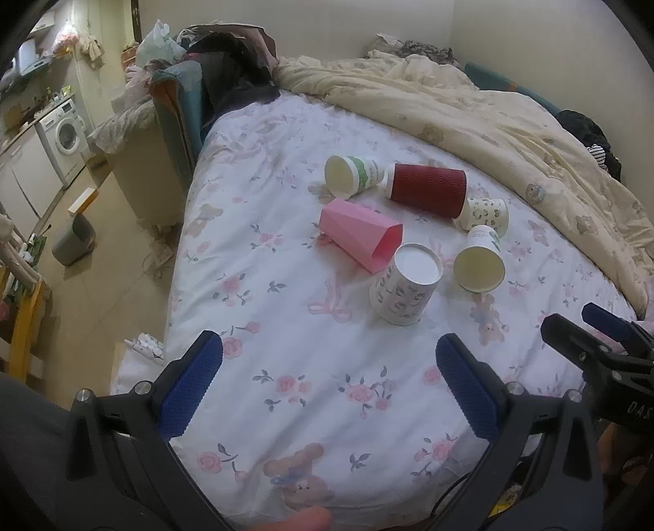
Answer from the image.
- The green tree located at (480, 262): less than 53 cm from camera? Write 1 for yes and 0 for no.
- 1
- Depth check: which is nearer the camera, the dark red ribbed cup located at (429, 188) or the cream quilt located at (470, 106)?
- the dark red ribbed cup
- What's the camera depth reading for the floral bed sheet located at (311, 380)?
- 21.7 cm
- Find the distance between the green-printed white cup located at (356, 174) and the camera.
- 36.0 cm
- Please tell me the depth of the small animal-print cup located at (489, 213) as seen from the camera.
- 33.7 cm
- depth of the patterned paper cup located at (405, 286)
- 23.2 cm
- Guess how far point (461, 458) is from the lens.
- 15.9 cm
- Compute the norm of the vector from the patterned paper cup located at (405, 286) to the floral bed sheet located at (311, 380).
- 12.6 cm
